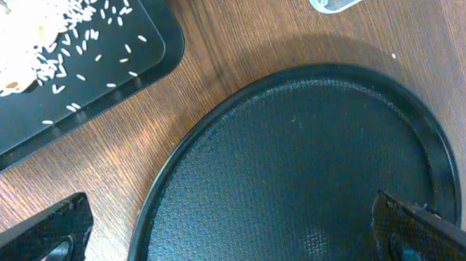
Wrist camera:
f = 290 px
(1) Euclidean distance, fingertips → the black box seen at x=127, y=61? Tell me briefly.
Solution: About 16.8 cm.
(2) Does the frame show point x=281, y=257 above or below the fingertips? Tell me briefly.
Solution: In the frame, point x=281, y=257 is below the fingertips.
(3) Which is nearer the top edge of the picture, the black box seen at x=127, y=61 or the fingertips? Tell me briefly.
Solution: The black box seen at x=127, y=61 is closer to the top edge than the fingertips.
